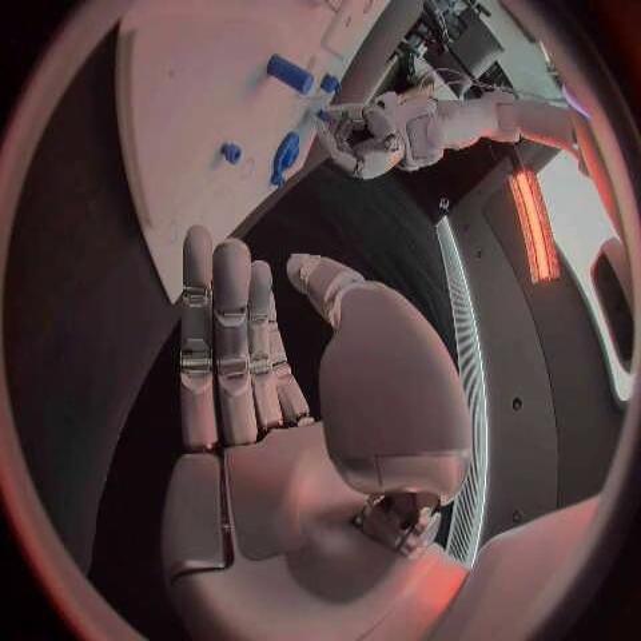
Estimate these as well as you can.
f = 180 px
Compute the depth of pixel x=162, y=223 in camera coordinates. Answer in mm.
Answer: 108 mm.
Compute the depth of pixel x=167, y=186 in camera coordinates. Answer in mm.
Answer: 92 mm.
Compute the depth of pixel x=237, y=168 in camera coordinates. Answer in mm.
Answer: 169 mm.
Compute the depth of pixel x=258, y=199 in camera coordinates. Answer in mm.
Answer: 283 mm.
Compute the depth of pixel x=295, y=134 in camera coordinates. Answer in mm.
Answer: 237 mm.
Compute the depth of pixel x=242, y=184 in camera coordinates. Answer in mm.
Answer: 203 mm.
